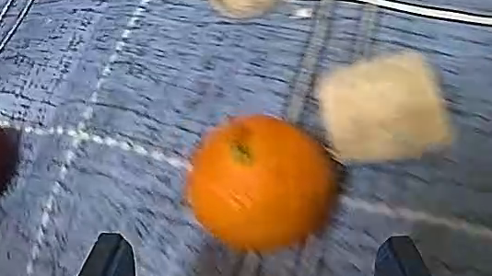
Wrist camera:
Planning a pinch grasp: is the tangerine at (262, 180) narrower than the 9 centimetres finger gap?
yes
